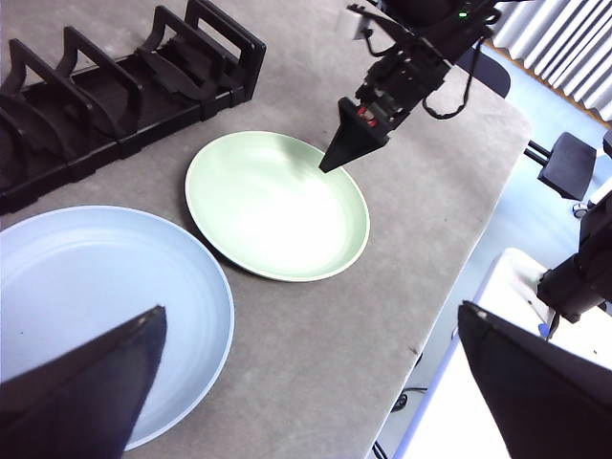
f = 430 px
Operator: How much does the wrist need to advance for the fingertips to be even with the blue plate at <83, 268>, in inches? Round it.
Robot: Something like 9 in.
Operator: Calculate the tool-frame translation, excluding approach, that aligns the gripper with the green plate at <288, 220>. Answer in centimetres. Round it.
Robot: Move 3 cm left and 8 cm down.
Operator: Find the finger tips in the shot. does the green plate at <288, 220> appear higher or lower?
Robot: In the shot, the green plate at <288, 220> appears higher than the finger tips.
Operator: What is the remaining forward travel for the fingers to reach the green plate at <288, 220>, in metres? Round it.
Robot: The green plate at <288, 220>: 0.33 m.
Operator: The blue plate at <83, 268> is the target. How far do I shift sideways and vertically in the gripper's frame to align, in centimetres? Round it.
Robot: Go 19 cm left and 9 cm down.
